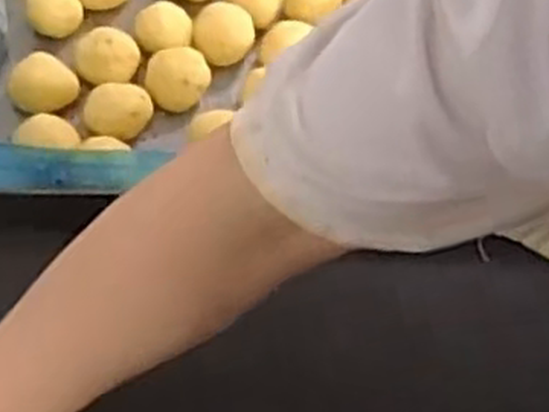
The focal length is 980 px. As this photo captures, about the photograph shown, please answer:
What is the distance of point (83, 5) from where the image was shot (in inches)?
27.72

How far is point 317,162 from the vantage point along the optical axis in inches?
13.76

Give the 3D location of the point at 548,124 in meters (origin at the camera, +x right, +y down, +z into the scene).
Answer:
(0.082, -0.025, 0.295)

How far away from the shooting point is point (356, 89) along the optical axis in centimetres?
34.2

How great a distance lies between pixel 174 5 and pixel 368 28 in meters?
0.373

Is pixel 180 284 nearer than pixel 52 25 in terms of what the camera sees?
Yes

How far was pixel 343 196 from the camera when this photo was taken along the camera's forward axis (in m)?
0.352

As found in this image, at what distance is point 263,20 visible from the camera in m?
0.708

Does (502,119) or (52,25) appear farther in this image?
(52,25)

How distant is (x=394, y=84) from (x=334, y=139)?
3.1 cm

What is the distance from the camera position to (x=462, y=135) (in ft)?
1.035

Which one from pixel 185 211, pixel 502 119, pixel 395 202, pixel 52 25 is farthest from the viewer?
pixel 52 25

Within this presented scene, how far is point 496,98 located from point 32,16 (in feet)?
1.532

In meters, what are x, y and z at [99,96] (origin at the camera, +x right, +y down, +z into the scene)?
(-0.117, -0.073, 0.648)

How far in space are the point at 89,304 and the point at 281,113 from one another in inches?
4.51

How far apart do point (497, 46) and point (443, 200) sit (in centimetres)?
7.6

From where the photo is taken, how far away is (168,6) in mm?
692

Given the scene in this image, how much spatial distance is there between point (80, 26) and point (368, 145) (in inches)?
16.74

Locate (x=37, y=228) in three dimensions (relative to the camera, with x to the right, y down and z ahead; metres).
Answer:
(-0.141, 0.013, 0.576)

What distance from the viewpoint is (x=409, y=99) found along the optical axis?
0.318 metres

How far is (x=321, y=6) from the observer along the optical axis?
698 millimetres

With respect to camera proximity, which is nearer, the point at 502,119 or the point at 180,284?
the point at 502,119

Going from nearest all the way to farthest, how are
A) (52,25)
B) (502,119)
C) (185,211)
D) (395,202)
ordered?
(502,119), (395,202), (185,211), (52,25)
